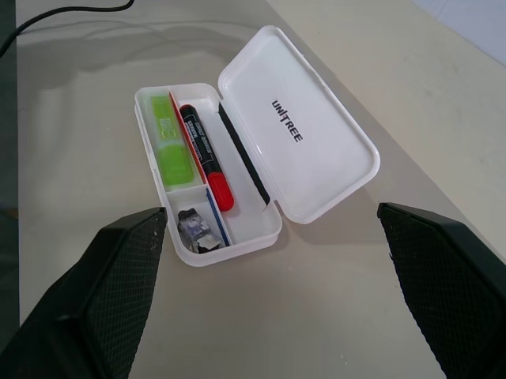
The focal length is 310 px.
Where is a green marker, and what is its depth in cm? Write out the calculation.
Position in the image: (172, 157)
Edges: (156, 142), (182, 137)
Apparent span = √((182 - 156)² + (142 - 137)²) = 26 px
True span ≈ 2.4 cm
Distance from the camera = focal length × true span / apparent span = 310 × 2.4 / 26 = 28.6 cm
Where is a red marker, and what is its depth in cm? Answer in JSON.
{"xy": [202, 148], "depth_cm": 28.5}
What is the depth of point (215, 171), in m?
0.271
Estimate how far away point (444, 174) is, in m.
0.359
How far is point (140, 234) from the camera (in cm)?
8.1
